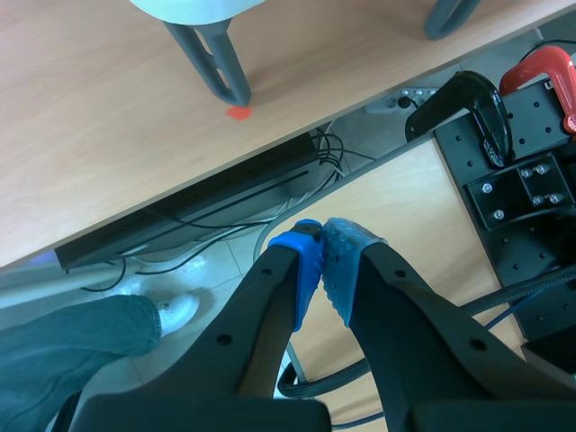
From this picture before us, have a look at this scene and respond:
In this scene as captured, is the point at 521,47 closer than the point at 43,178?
No

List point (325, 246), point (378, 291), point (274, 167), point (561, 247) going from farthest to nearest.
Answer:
point (274, 167)
point (561, 247)
point (325, 246)
point (378, 291)

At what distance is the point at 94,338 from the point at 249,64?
0.818m

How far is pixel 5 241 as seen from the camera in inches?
16.73

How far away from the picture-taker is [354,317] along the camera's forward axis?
111mm

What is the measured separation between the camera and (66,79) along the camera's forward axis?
42.0 centimetres

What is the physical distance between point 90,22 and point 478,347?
52.0cm

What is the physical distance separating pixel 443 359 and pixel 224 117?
15.36 inches

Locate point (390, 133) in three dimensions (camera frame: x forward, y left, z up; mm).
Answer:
(1114, -313, 284)

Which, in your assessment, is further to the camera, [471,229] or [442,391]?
[471,229]

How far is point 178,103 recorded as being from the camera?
1.357 feet

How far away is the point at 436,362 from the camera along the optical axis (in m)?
0.069

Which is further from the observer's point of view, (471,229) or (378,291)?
(471,229)

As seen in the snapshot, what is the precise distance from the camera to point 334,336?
0.391 metres

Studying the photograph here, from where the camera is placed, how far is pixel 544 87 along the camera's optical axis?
373mm

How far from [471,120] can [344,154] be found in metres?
0.743

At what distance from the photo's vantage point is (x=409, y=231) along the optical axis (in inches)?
15.21

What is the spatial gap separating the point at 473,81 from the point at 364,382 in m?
0.338

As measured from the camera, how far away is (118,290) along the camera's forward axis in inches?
45.43

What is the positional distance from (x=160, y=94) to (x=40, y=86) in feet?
0.488

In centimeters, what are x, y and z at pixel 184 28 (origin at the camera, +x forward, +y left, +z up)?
(26.4, 8.0, 14.7)

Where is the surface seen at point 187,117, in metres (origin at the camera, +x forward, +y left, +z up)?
(0.413, 0.121, 0.124)

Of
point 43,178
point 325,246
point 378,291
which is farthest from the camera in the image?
point 43,178
